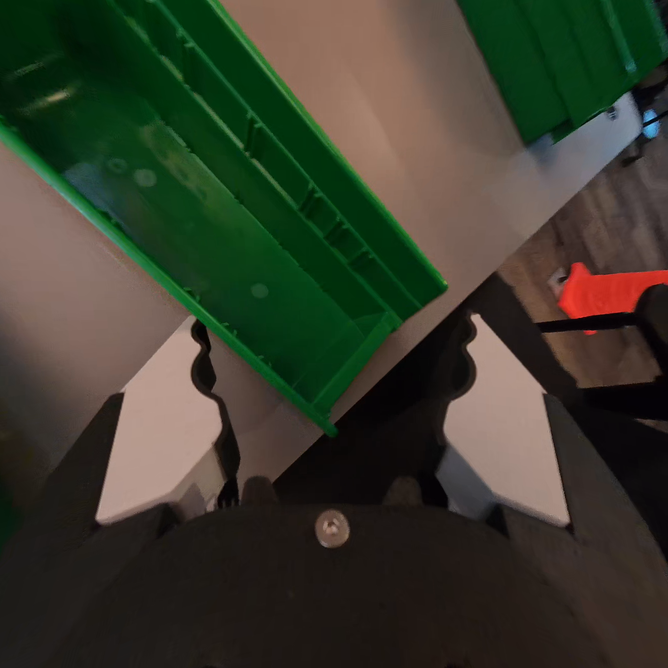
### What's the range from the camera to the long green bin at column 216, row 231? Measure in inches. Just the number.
7.7

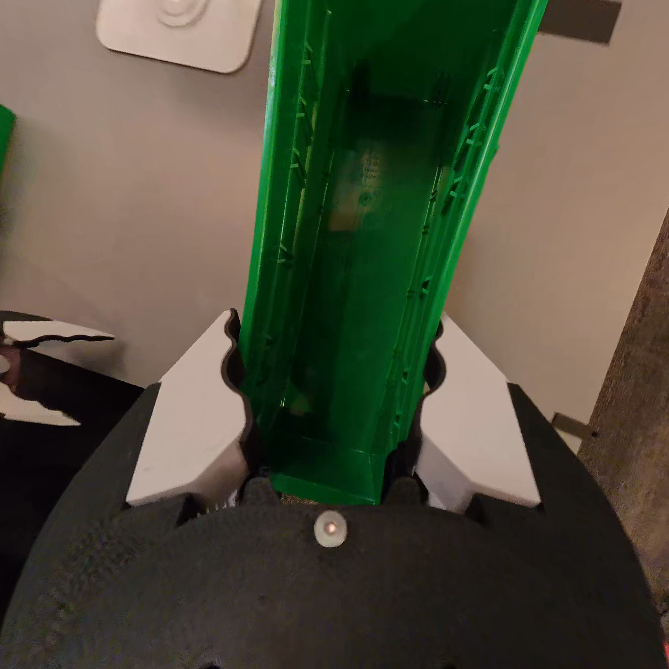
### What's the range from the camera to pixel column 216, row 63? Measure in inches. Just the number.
14.8

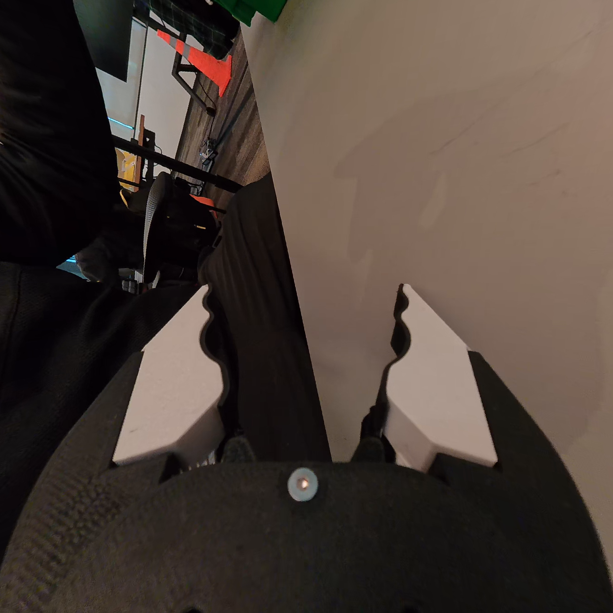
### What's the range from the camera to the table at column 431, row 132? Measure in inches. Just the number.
5.7

